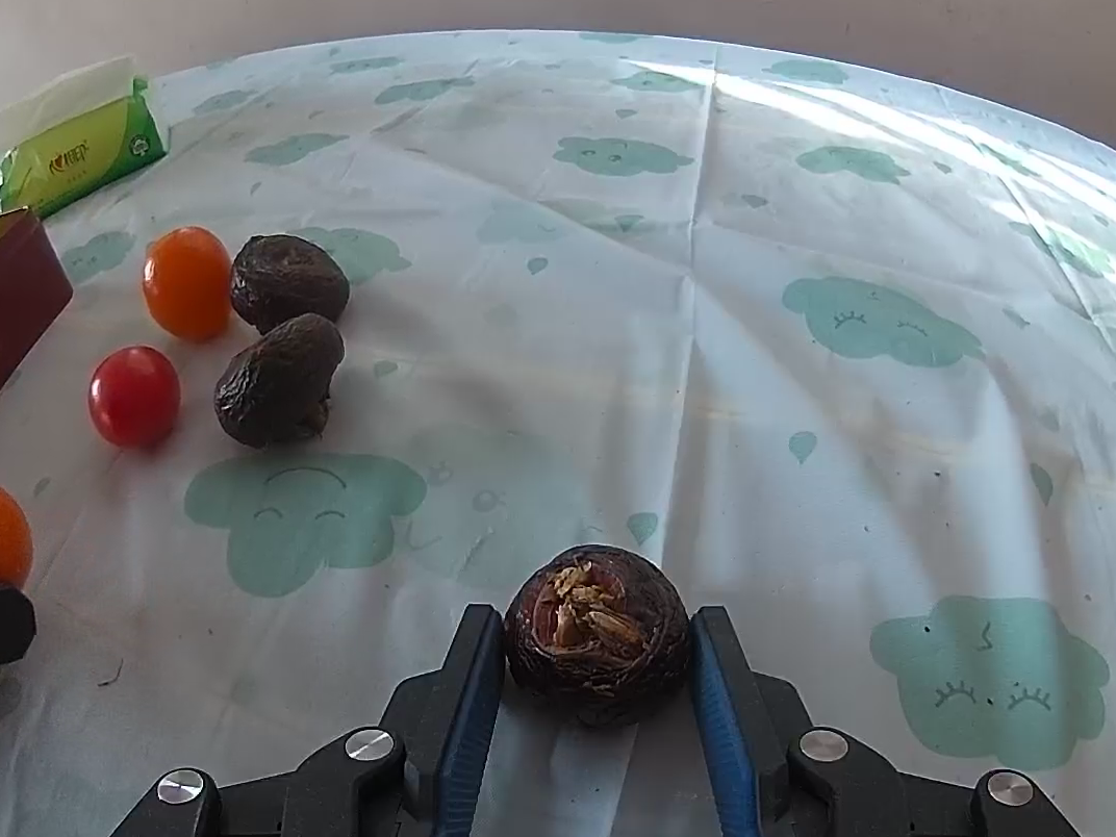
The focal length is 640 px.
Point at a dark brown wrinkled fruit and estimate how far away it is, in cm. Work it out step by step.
Pixel: (598, 628)
Edge pixels: (540, 570), (655, 706)
Size in the image = sqrt((655 - 540)**2 + (706 - 570)**2) = 178 px
Physical size ~ 3.3 cm
Distance from the camera = focal length * physical size / size in the image = 640 * 3.3 / 178 = 11.9 cm
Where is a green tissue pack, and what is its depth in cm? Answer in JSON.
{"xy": [82, 149], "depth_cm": 28.5}
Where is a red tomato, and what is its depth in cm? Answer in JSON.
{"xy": [134, 384], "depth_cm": 14.8}
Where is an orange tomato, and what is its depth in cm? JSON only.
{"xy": [186, 267], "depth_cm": 17.3}
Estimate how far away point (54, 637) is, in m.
0.121
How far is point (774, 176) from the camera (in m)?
0.265
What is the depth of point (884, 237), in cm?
23.3
